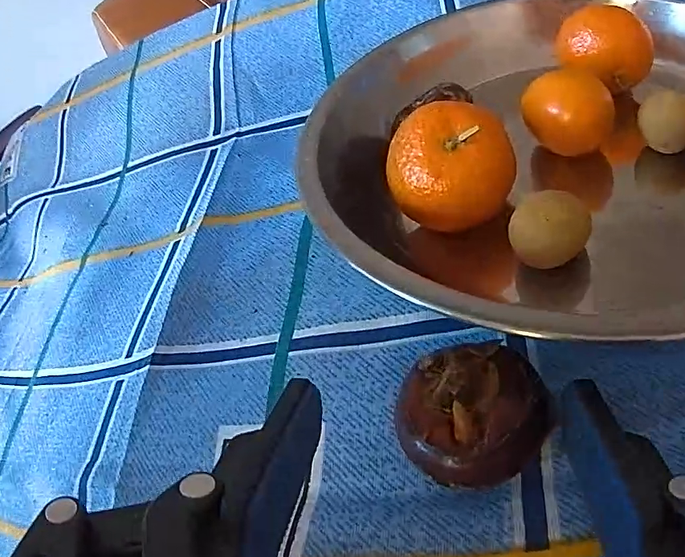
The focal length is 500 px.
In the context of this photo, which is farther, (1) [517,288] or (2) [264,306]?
(2) [264,306]

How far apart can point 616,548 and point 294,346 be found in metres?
0.124

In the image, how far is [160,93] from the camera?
1.041 ft

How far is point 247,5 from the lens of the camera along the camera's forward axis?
0.987 feet

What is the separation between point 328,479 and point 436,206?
0.093 m

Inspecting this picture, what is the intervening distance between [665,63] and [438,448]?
0.750ft

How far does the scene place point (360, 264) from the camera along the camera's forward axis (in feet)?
0.432

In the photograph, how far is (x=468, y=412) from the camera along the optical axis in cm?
10.8

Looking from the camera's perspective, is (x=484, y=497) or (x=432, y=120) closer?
(x=484, y=497)

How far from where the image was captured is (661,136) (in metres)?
0.159

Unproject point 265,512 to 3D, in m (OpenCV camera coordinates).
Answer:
(-0.015, 0.041, 0.080)

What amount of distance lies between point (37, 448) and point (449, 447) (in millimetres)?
188

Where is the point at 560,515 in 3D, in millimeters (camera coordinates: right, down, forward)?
(51, 59, 103)

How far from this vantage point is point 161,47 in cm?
32.4

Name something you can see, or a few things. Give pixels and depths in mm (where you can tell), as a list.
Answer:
- blue checked tablecloth (127, 206): 297 mm
- dark brown fruit (473, 415): 108 mm
- steel bowl (351, 222)

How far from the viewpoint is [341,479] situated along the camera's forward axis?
13.3 centimetres

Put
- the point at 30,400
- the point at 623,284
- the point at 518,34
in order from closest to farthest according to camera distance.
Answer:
the point at 623,284 < the point at 30,400 < the point at 518,34

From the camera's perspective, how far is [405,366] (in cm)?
15.0
